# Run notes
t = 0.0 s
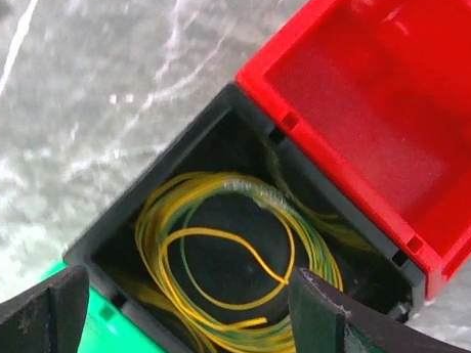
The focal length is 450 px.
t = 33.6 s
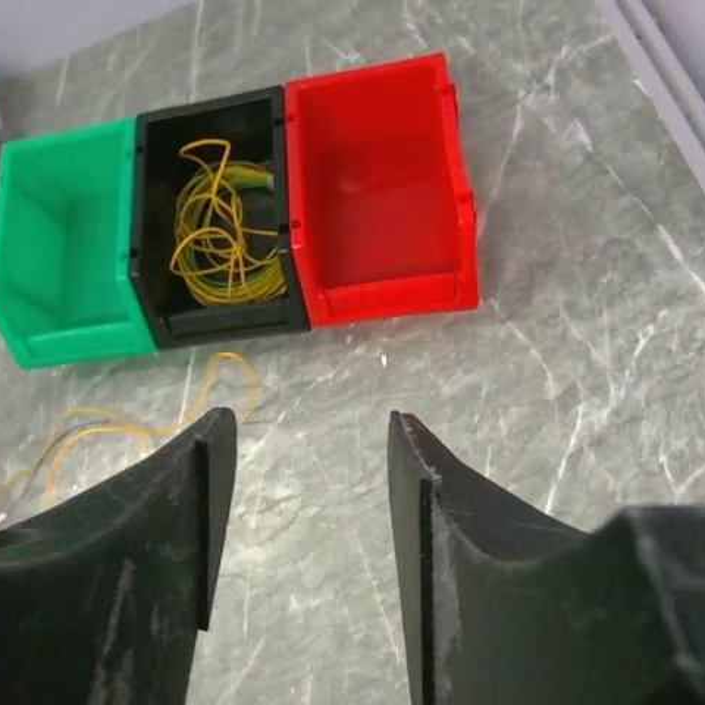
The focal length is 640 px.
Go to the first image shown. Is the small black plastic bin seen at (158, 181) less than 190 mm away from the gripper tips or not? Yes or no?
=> Yes.
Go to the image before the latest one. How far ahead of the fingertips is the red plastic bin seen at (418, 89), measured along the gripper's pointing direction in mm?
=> Around 178 mm.
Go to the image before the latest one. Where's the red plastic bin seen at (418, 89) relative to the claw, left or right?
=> Right.
